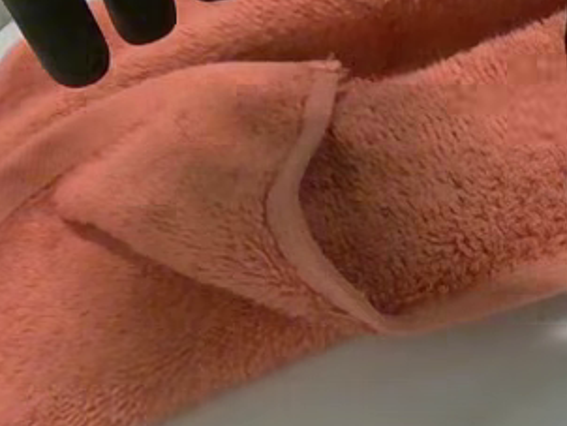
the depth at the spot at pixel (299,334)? The camera is 22.3 cm from the spot at pixel (299,334).
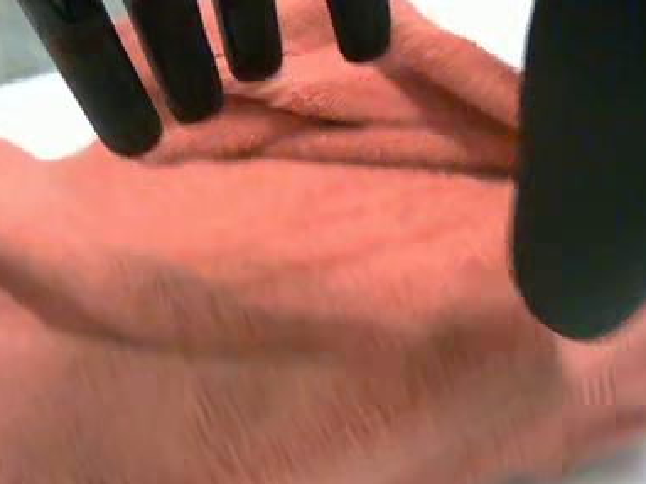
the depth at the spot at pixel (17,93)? The camera is 60.8 cm from the spot at pixel (17,93).
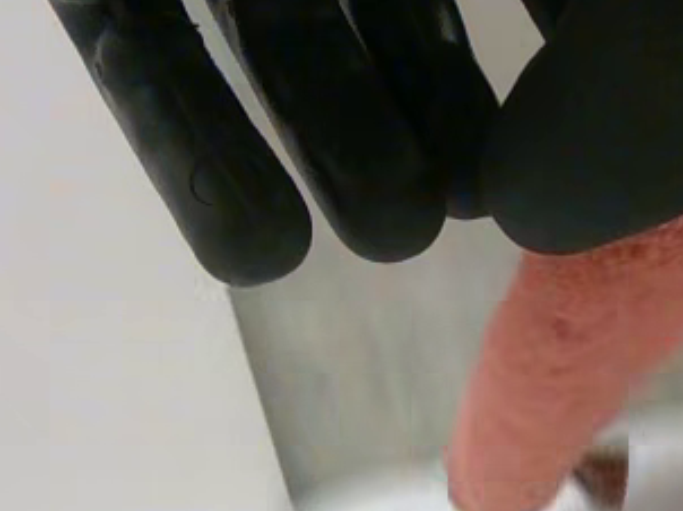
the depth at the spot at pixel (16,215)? The camera is 47.3 cm from the spot at pixel (16,215).
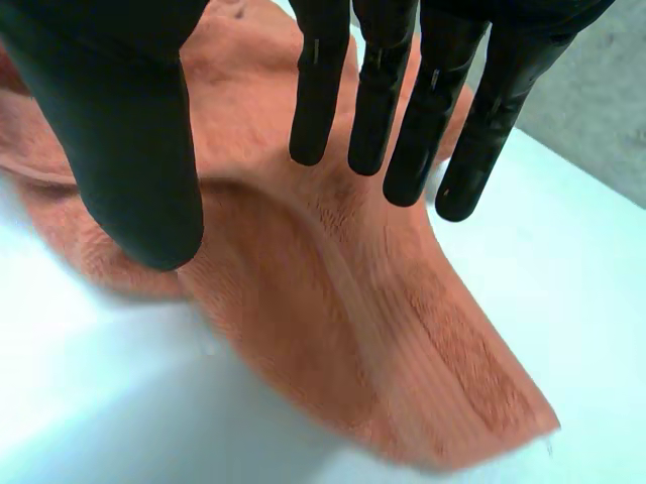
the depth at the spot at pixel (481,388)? The camera is 17.1 cm from the spot at pixel (481,388).
